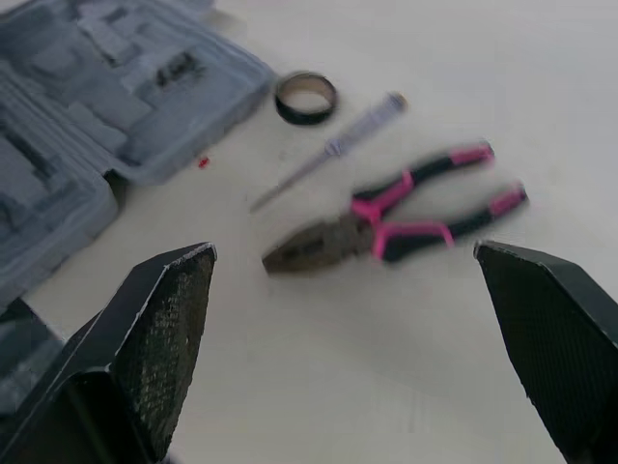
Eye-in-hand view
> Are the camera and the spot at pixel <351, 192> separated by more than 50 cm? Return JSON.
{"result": false}
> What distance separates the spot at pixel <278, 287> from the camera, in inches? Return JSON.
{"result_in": 8.3}
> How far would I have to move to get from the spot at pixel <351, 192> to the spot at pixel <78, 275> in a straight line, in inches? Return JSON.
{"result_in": 6.5}
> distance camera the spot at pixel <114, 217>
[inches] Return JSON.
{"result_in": 8.9}
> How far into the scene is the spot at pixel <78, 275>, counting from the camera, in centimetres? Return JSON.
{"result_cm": 21.2}
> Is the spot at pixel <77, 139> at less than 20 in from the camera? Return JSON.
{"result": true}
